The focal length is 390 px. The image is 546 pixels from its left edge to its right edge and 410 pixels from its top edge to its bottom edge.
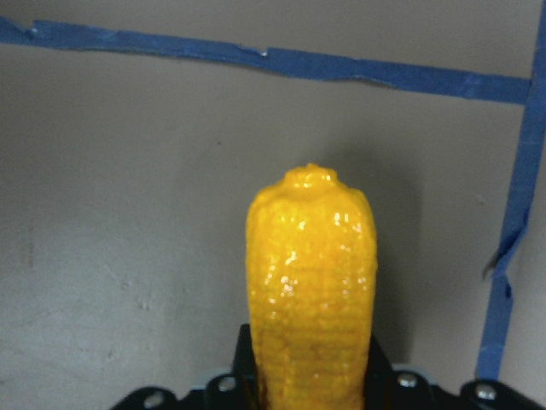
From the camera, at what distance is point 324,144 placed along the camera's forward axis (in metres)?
0.152

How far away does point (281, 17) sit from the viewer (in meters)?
0.146

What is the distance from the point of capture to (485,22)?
145 mm

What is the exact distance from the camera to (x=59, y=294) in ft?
0.525

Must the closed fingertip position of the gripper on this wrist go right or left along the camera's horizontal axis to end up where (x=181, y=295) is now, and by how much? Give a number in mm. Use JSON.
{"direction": "left", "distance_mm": 50}

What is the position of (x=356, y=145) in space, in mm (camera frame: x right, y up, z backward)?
(30, 22, -152)

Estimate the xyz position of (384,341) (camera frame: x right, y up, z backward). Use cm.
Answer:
(4.3, -5.7, -16.1)

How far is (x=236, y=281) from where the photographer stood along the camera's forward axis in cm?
15.8

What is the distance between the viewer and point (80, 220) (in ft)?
0.512

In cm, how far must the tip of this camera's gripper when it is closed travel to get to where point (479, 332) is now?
7.2

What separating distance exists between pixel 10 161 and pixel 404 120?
15.4 cm

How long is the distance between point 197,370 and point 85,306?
0.173 feet

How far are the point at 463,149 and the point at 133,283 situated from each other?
0.140 metres

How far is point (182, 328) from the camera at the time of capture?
161mm

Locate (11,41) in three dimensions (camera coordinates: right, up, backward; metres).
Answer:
(-0.101, 0.061, -0.148)

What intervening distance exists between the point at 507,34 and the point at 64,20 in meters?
0.165

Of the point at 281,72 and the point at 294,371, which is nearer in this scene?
the point at 294,371

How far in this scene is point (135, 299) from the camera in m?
0.160

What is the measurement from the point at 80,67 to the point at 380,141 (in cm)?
11.8

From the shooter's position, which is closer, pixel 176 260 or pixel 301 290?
pixel 301 290

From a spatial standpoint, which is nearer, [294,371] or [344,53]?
[294,371]

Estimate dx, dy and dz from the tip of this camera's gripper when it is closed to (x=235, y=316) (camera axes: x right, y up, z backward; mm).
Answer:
(-28, 14, -1)

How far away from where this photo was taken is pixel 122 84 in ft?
0.491
